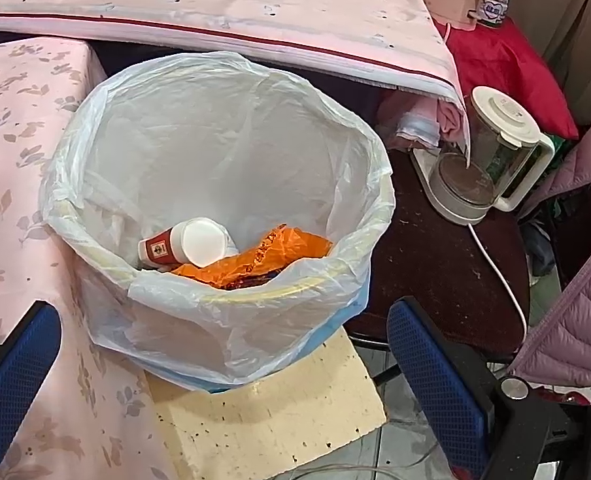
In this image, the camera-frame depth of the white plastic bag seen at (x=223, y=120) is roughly 38.9 cm.
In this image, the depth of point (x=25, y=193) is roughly 23.8 cm.
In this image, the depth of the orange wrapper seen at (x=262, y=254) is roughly 36.2 cm.
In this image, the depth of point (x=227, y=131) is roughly 39.9 cm.
